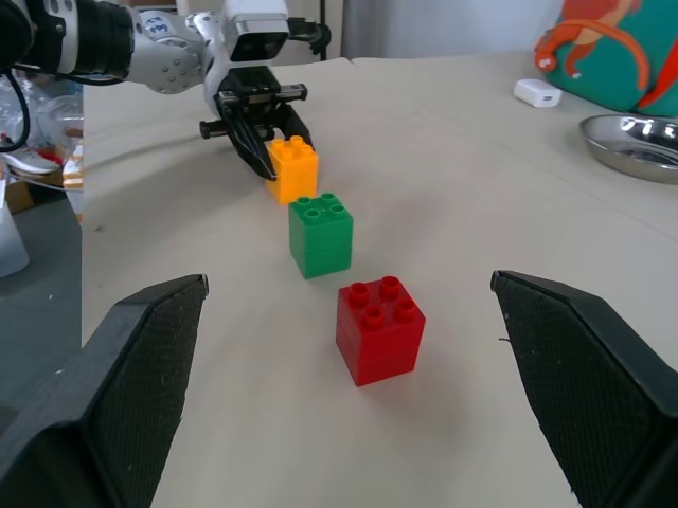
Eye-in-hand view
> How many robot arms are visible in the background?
There is one robot arm visible in the background.
> What's the z-distance of pixel <403, 403> from the camera (inches)? A rough figure will do.
8 in
> Compared with pixel <346, 222>, is pixel <299, 124> farther from the camera? Yes or no?
yes
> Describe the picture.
Between two black gripper fingers, red, green and yellow-orange toy blocks sit on a pale tabletop, with another robot arm's gripper at the yellow-orange one and a shiny bowl off to the right.
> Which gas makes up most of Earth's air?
Nitrogen
> From where the camera stands, is pixel <155, 399> or pixel <265, 129> closer?
pixel <155, 399>
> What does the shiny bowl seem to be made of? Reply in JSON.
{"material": "metal"}
> Depth reading at the red cube at pixel <380, 329> (inches)? A rough figure will do.
7 in
